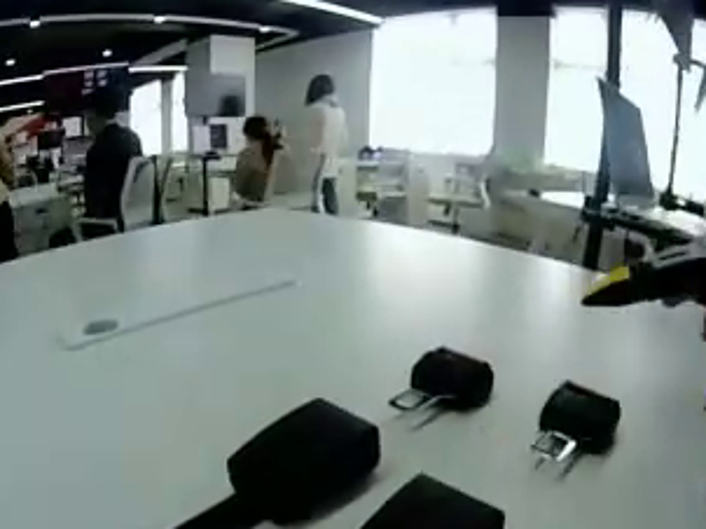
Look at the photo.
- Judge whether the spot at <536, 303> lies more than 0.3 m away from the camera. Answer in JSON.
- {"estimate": true}
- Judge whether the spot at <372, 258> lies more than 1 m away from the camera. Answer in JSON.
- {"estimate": false}
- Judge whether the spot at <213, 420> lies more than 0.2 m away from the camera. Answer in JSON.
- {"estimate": true}
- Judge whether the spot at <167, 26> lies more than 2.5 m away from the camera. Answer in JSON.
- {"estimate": true}
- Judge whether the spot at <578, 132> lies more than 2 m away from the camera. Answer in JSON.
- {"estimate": true}
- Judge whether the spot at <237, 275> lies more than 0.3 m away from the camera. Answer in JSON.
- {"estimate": true}
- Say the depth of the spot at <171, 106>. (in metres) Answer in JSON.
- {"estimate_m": 5.468}
